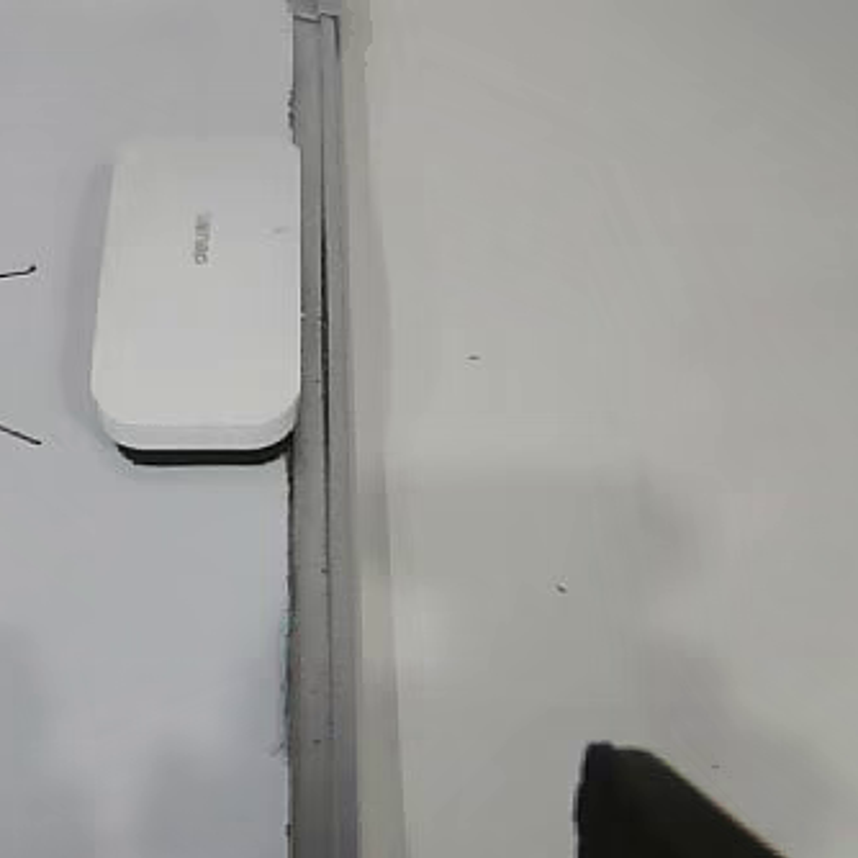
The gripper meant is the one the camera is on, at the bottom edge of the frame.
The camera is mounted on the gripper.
Is 10cm more than the distance from the fingertips to the eraser?
no
